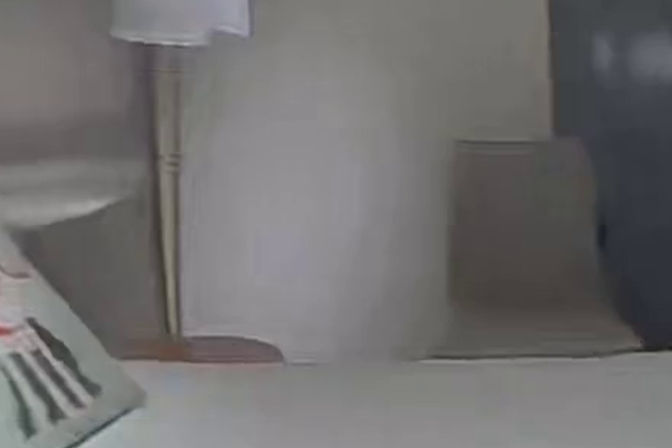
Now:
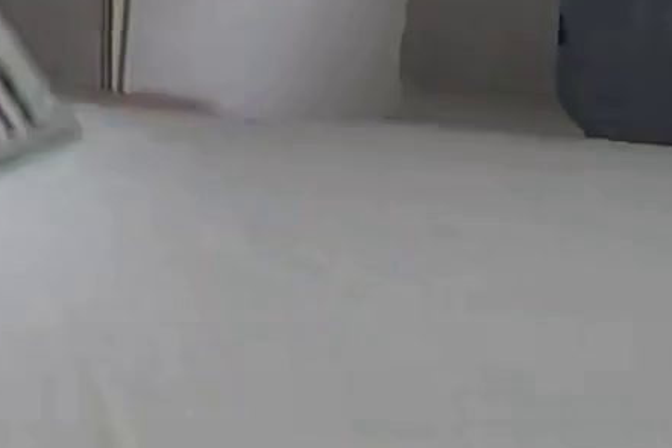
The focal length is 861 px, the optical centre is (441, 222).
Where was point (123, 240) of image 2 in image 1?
out of view
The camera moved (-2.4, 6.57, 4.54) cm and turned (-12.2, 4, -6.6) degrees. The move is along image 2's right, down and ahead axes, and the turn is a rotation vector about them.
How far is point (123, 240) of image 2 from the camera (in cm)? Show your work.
Match in image 1: out of view, so can't triangulate
Depth ≈ 78.1 cm
